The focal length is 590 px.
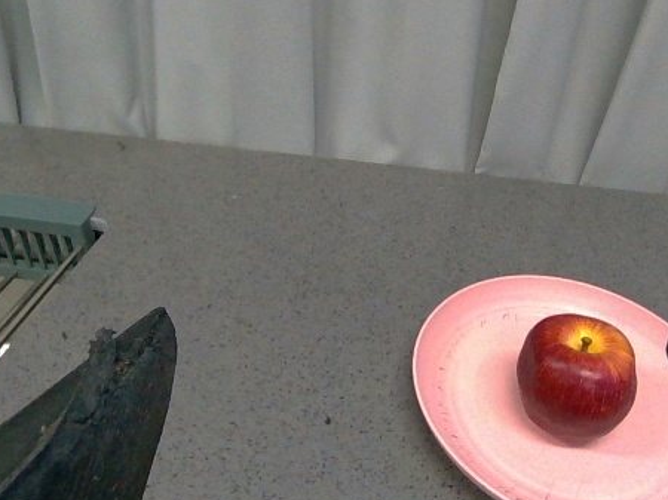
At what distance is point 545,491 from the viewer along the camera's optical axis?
37.5 centimetres

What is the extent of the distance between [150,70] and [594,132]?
53.6 centimetres

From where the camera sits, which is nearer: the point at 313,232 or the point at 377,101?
the point at 313,232

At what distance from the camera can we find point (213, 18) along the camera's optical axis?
65.4 cm

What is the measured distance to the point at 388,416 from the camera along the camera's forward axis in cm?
42.4

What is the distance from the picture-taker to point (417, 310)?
1.688 feet

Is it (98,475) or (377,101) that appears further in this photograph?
(377,101)

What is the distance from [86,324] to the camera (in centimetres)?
50.0

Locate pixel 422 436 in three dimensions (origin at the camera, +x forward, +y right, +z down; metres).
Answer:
(0.411, 0.061, 0.128)

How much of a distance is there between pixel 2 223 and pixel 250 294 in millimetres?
293

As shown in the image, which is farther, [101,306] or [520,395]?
[101,306]

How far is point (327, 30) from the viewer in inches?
25.62

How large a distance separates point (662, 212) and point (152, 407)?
2.294ft

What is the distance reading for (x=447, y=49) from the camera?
626 millimetres

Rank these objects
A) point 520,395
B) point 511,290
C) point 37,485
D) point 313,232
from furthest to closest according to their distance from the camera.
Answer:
point 313,232, point 511,290, point 520,395, point 37,485

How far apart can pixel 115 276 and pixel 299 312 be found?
176 mm

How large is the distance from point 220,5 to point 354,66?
161 mm

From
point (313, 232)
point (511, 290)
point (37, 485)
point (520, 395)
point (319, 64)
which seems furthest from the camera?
point (319, 64)

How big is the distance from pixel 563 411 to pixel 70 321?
1.275 ft

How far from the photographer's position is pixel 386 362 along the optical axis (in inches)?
18.34

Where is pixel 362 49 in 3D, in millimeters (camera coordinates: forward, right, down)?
(653, 33, -225)

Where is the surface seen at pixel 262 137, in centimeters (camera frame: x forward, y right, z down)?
(73.5, -8.9, -14.0)

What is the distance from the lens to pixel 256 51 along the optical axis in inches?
26.28
